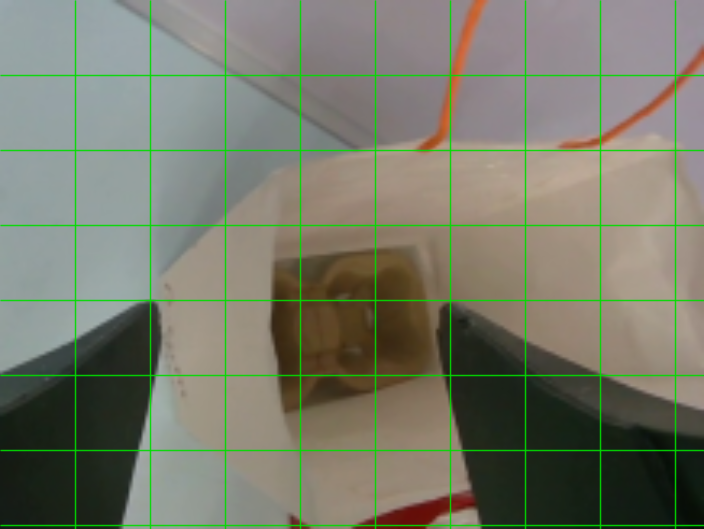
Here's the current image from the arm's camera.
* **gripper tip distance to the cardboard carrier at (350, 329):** 28.4 cm
